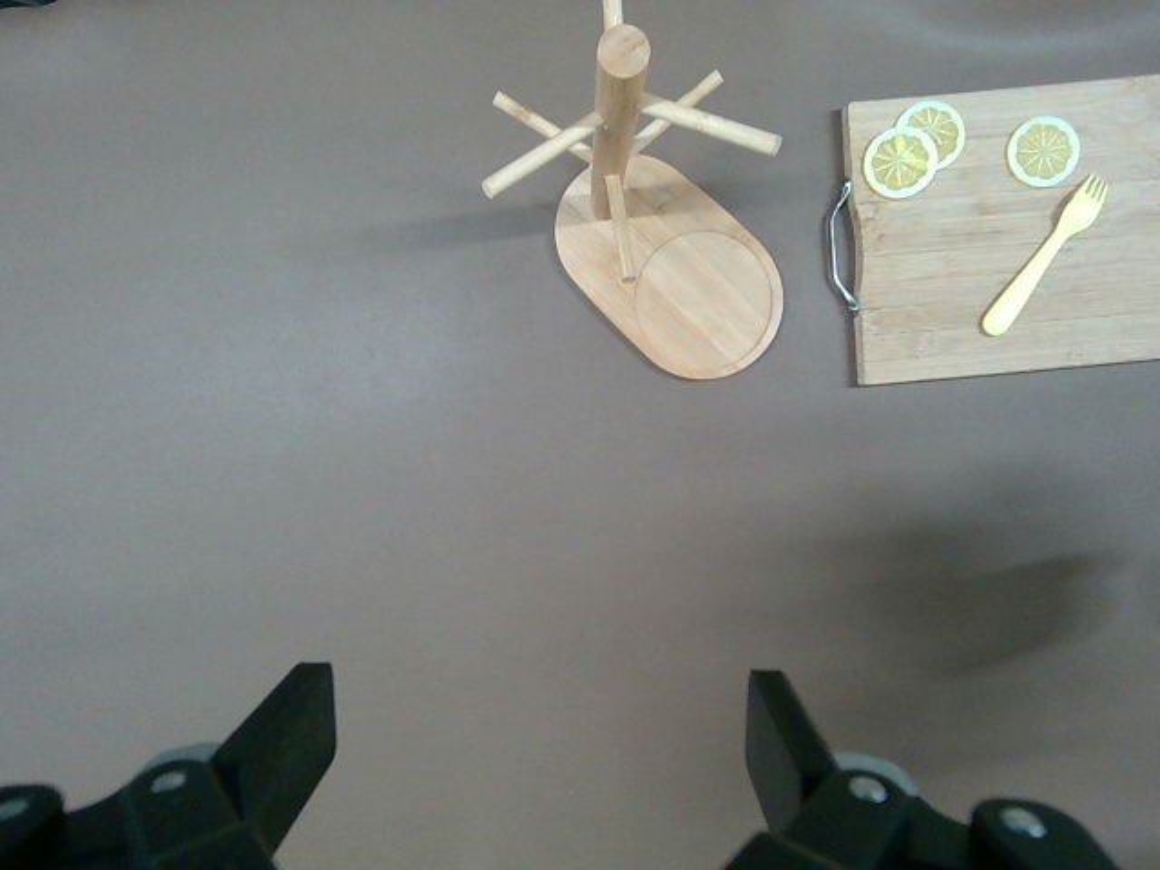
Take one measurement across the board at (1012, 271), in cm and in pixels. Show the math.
Physical span ≈ 23.7 cm
Edge pixels: (996, 91), (1021, 370)
Span in the image = √((1021 − 996)² + (370 − 91)²) = 280 px
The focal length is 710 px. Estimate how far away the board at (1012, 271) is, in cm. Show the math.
Distance = focal length × physical span ÷ span in the image = 710 × 23.7 ÷ 280 = 60.1 cm
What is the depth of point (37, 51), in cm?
59.7
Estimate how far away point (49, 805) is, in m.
0.101
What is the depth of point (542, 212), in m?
0.609
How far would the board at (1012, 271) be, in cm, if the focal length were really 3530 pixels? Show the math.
Distance = focal length × physical span ÷ span in the image = 3530 × 23.7 ÷ 280 = 298.8 cm
